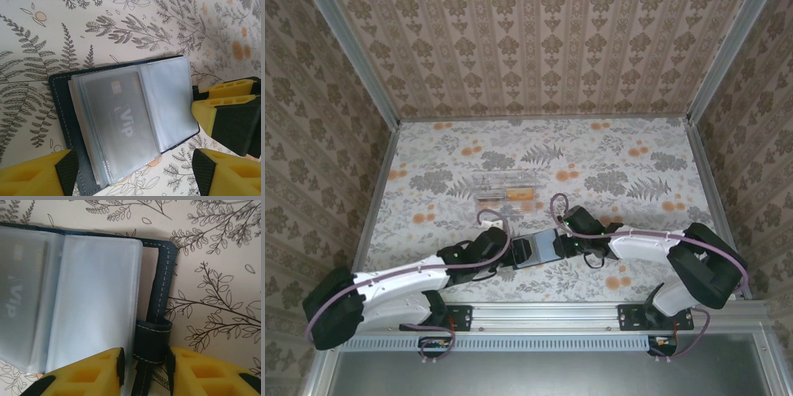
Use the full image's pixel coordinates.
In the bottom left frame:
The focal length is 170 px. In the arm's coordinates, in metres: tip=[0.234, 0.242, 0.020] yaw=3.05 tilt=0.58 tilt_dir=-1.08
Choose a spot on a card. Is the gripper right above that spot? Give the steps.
Card: at (18, 293)
Going straight down, the gripper lands at: (146, 355)
Offset right in the image ≈ -0.092 m
Offset up in the image ≈ 0.035 m
Image right, in the arm's axes = (cos(yaw), sin(yaw)) = (cos(3.05), sin(3.05)) = (-0.996, 0.091)
Image up, in the arm's axes = (-sin(yaw), cos(yaw)) = (-0.091, -0.996)
Move = offset right × image right + offset up × image up = -0.092 × (-0.996, 0.091) + 0.035 × (-0.091, -0.996) = (0.088, -0.043) m
New position = tip + move = (0.234, 0.242) + (0.088, -0.043) = (0.322, 0.199) m
Length of the move = √(0.088² + (-0.043)²) = 0.098 m
Lined up (within 0.02 m)? 0.098 ≥ 0.02, so no
